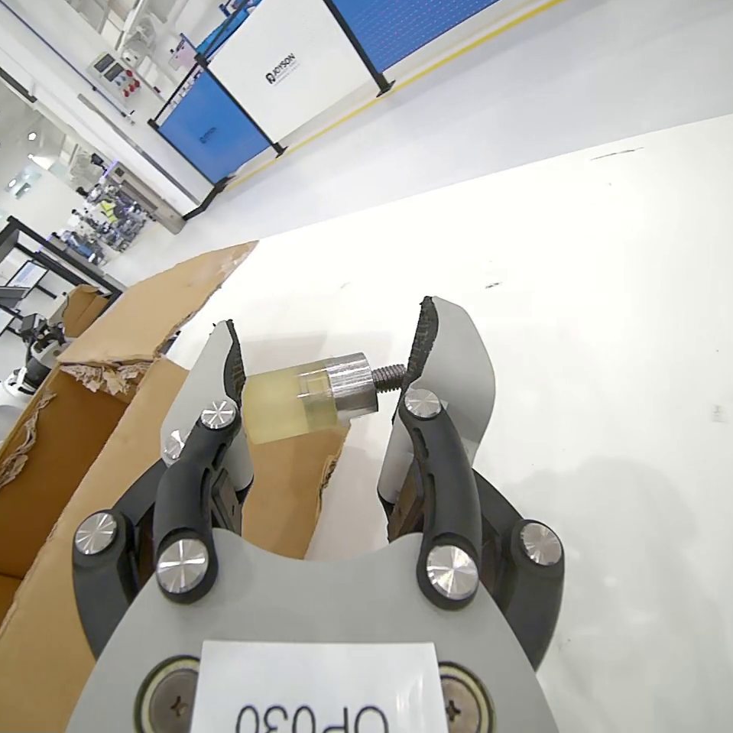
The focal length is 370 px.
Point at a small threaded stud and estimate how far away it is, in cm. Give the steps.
Location: (322, 394)
Edges: (316, 361), (331, 429)
Apparent span = sqrt((331 - 316)^2 + (429 - 361)^2) = 70 px
Physical span ≈ 2.3 cm
Distance = focal length * physical span / apparent span = 370 * 2.3 / 70 = 12.2 cm
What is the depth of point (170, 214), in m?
4.556
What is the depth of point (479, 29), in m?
2.191
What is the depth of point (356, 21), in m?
2.361
